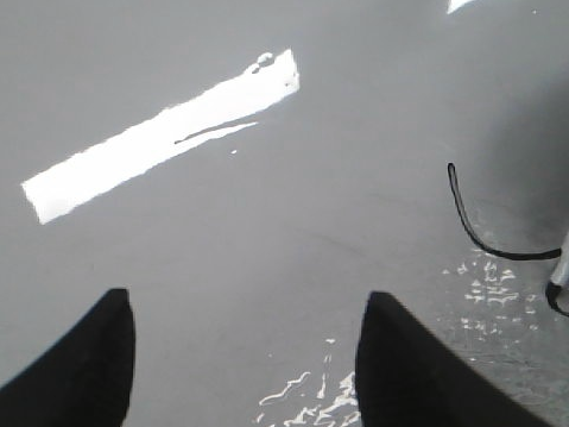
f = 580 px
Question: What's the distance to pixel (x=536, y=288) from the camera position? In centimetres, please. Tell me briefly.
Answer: Roughly 27.6 cm.

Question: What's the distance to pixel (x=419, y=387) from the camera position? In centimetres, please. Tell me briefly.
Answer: Roughly 8.7 cm.

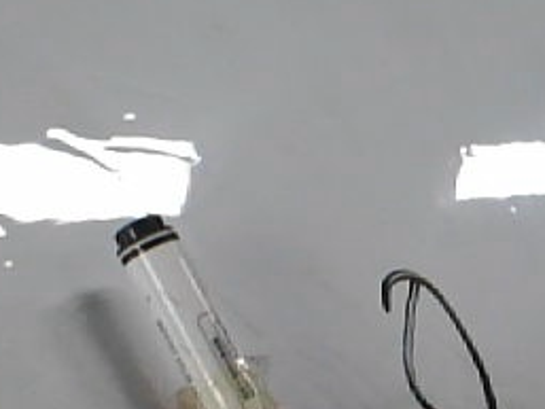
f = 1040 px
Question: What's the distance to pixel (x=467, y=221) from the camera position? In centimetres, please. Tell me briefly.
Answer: Roughly 36.9 cm.

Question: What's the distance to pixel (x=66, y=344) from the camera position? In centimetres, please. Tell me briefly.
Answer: Roughly 26.6 cm.

